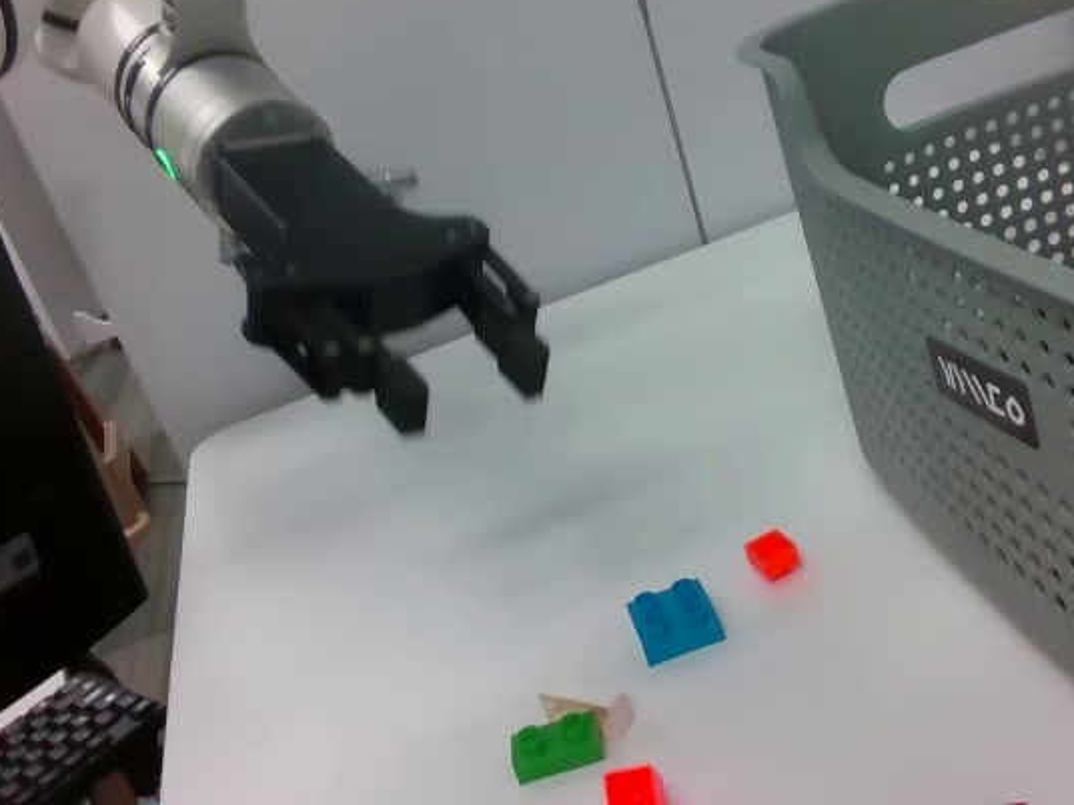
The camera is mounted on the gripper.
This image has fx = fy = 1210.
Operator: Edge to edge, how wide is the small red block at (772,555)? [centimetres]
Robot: 1.9
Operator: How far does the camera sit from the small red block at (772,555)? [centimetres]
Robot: 49.0
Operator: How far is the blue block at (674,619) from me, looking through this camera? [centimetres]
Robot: 47.7
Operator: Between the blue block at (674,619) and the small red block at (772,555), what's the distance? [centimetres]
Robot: 4.8
